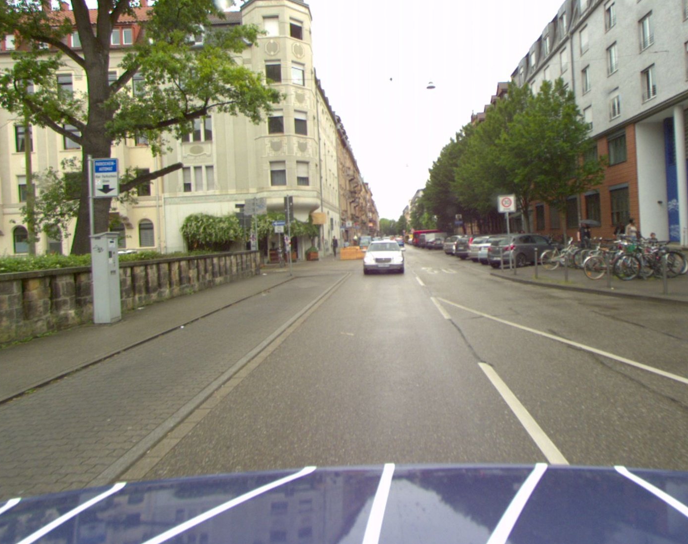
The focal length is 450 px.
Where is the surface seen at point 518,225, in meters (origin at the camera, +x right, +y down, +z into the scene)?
(19.73, -5.18, 48.42)

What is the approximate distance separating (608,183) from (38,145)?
129 ft

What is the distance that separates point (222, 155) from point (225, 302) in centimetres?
2297

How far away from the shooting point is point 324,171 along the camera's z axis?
42.3m

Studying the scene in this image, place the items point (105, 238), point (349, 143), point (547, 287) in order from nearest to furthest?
point (547, 287), point (105, 238), point (349, 143)

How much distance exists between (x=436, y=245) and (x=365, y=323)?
139 ft

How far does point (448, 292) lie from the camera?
530 inches

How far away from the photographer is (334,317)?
9755 mm

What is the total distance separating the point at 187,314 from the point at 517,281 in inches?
395

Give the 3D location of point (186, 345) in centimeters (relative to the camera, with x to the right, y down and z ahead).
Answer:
(-255, 119, 786)

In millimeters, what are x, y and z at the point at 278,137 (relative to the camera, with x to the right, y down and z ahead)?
(-4513, -9476, 31587)

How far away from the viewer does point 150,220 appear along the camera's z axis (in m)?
33.9

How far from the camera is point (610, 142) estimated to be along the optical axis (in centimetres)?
2608

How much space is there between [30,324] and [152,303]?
3778 mm

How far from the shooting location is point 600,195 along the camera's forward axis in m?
28.0

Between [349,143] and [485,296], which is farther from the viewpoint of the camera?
[349,143]

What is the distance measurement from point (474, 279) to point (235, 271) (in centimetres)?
908

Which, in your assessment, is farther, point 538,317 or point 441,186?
point 441,186

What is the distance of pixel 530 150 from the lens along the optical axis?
78.5 ft

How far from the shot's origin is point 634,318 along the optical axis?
816 centimetres

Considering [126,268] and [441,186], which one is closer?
[126,268]

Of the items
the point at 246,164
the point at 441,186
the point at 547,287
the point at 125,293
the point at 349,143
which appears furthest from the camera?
the point at 349,143

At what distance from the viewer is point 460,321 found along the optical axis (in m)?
8.79
